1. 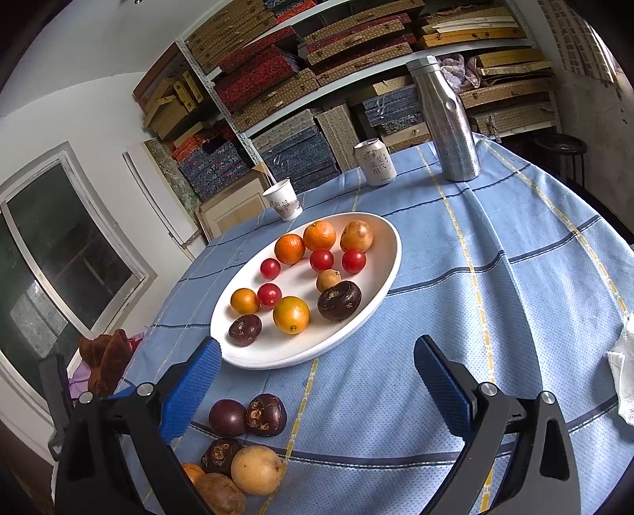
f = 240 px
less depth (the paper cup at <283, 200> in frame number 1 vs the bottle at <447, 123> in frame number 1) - The bottle.
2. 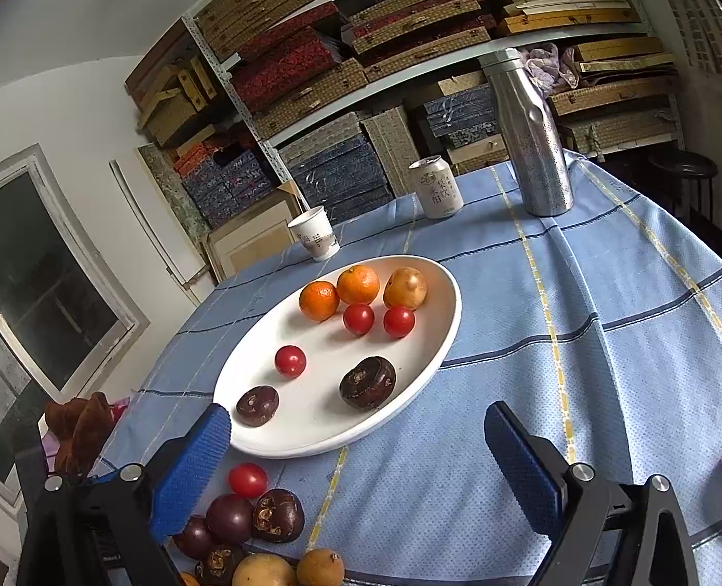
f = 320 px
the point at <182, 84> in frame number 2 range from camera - 122 centimetres.
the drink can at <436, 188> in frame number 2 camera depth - 44 centimetres.
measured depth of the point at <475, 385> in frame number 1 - 7 centimetres.
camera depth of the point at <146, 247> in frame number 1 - 124 centimetres.
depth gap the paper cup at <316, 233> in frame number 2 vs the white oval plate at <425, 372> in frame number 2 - 35 centimetres.
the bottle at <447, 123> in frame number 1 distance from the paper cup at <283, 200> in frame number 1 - 37 centimetres.
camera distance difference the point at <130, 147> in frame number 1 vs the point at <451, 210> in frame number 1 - 85 centimetres.
